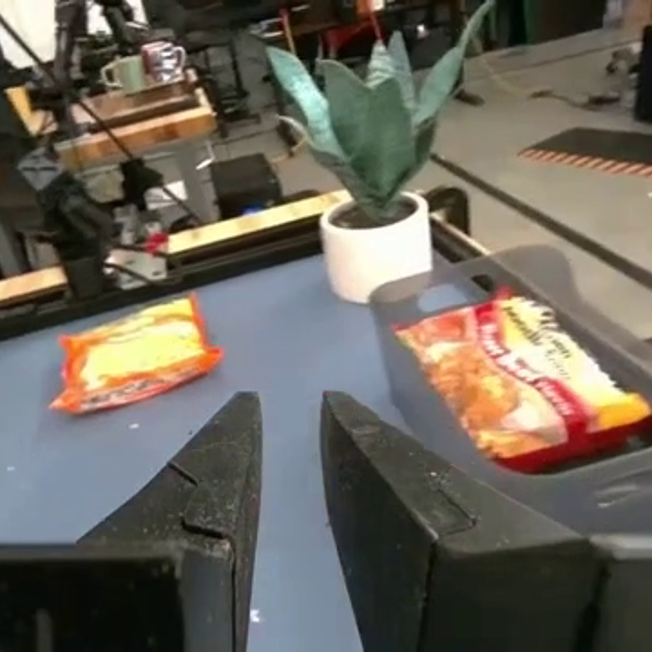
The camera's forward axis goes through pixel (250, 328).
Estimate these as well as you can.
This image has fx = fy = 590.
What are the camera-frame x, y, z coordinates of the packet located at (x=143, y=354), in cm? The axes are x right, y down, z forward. (-8.5, 2.7, 49.1)
